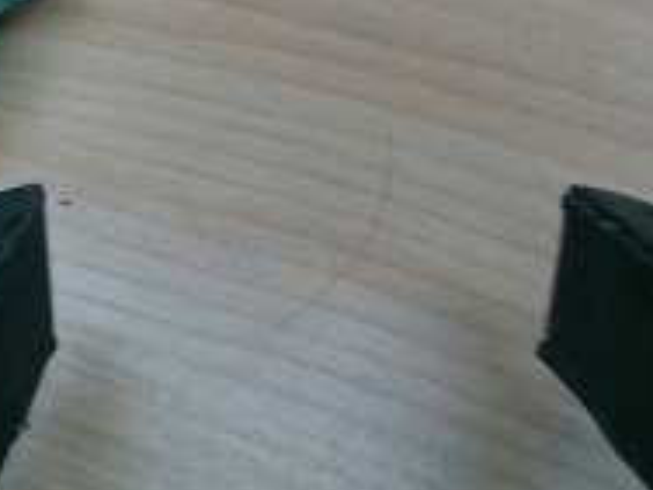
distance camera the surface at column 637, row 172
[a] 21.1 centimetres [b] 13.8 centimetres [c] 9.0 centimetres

[b] 13.8 centimetres

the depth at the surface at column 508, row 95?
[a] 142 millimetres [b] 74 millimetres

[a] 142 millimetres

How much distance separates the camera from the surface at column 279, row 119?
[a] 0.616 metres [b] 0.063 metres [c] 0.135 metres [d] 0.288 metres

[c] 0.135 metres

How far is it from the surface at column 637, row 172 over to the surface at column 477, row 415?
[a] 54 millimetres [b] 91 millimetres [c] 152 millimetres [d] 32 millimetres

[a] 54 millimetres

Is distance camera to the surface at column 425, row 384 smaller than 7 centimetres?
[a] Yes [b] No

[b] No

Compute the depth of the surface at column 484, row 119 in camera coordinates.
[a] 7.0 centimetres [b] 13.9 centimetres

[b] 13.9 centimetres

